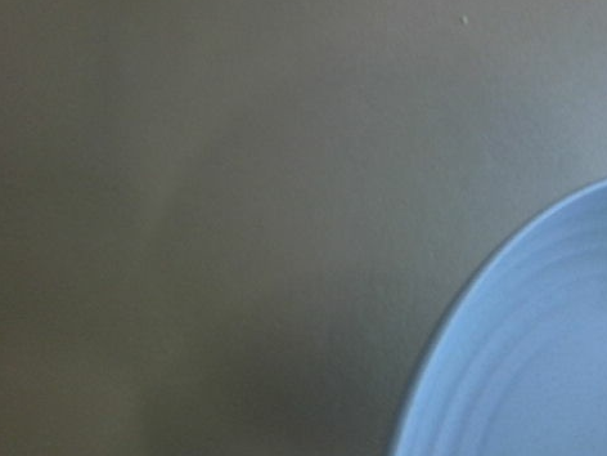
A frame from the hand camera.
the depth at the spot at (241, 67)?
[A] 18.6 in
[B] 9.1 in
[B] 9.1 in
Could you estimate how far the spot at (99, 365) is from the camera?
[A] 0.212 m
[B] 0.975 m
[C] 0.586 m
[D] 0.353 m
[A] 0.212 m
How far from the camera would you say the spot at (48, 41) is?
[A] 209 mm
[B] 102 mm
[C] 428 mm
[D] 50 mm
[A] 209 mm
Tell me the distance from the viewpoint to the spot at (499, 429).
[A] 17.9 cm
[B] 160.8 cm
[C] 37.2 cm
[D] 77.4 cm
[A] 17.9 cm
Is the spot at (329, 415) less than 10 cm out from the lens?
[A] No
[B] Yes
[A] No
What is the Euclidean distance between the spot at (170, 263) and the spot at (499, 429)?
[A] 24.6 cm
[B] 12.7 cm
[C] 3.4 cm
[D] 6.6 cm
[B] 12.7 cm
